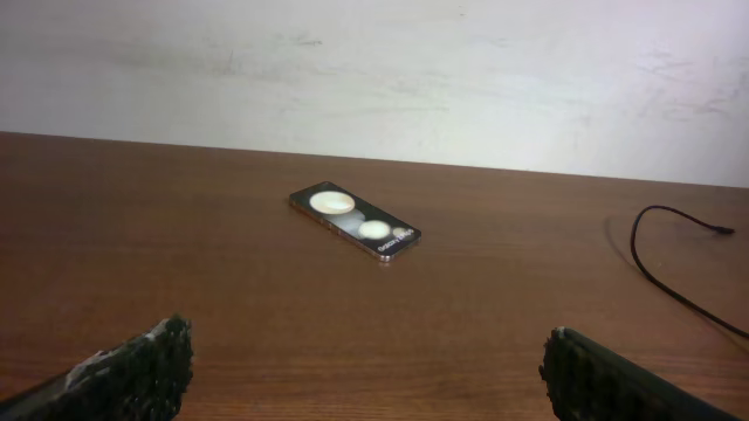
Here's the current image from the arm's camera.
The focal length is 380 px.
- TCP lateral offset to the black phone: left 1.9 inches
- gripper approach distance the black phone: 14.0 inches
